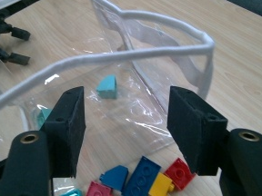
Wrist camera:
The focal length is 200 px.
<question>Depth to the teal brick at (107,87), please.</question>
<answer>34.8 centimeters</answer>
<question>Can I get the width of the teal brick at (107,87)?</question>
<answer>3.5 centimeters</answer>
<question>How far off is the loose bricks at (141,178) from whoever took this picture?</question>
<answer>28.5 centimeters</answer>
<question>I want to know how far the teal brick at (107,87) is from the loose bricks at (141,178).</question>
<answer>15.4 centimeters</answer>
